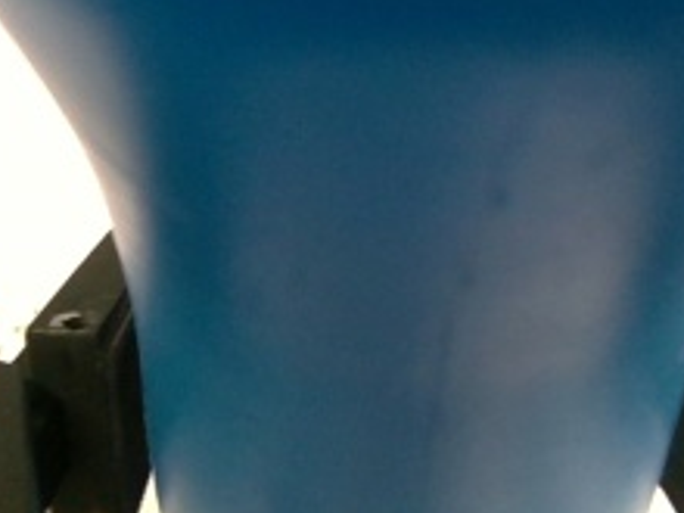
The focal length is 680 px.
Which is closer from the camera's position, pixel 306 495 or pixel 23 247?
pixel 306 495

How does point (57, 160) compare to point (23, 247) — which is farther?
point (57, 160)

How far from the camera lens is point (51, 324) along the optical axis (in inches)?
2.91

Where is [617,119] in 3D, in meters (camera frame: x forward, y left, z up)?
(0.043, -0.018, 0.009)

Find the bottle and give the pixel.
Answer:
[408,157]

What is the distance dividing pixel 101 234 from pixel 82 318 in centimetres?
15.1

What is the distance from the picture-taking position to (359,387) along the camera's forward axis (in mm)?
57

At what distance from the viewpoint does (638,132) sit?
0.04 metres

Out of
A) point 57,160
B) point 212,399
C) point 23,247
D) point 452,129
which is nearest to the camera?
point 452,129

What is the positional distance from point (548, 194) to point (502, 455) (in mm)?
27

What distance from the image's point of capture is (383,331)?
0.05 meters

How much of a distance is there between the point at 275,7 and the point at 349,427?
0.04 meters

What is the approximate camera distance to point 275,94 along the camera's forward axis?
4.2cm

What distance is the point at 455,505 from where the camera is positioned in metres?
0.06

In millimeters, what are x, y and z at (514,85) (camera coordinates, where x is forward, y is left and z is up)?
(41, -10, 10)

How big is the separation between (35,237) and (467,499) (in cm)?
19.0

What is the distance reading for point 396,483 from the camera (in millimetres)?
63

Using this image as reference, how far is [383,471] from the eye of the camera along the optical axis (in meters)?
0.06
